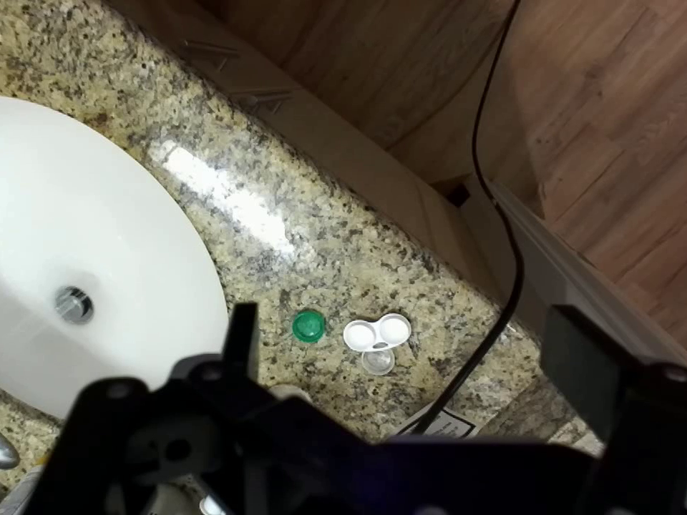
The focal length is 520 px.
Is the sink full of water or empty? Empty
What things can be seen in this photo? A sink with a drain, a speckled stone counter, a contact lens case, a small round cap, a clear round piece, a cable, a wood-look floor and parts of a gripper are in view.
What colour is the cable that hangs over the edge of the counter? The cable is black.
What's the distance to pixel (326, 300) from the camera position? 49.9 centimeters
